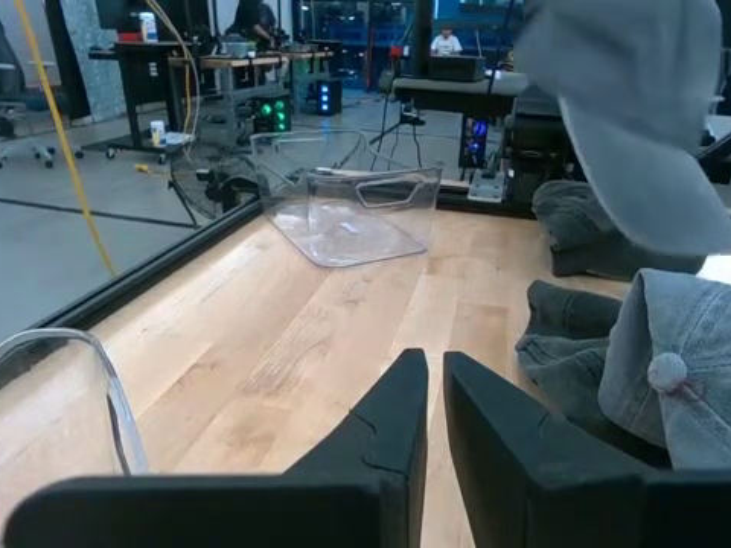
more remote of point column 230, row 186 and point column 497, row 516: point column 230, row 186
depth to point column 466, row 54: 46 in
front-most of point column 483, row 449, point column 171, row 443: point column 483, row 449
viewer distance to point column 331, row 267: 22 in
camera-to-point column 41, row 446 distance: 12 in
